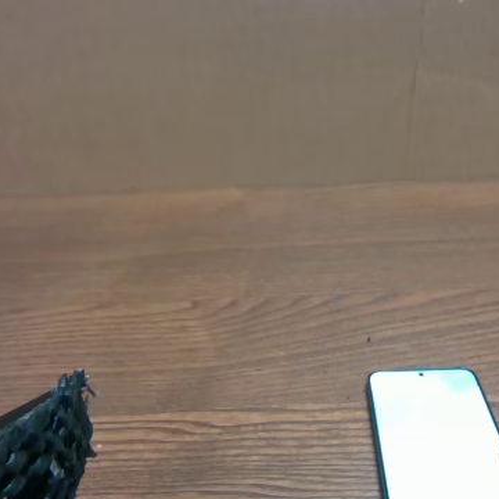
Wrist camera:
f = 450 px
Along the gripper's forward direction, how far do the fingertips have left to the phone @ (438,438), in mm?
121 mm in the pointing direction.

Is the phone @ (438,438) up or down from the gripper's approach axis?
Move the gripper down.

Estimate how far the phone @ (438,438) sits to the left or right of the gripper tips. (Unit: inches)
Roughly 3.1 in to the right.

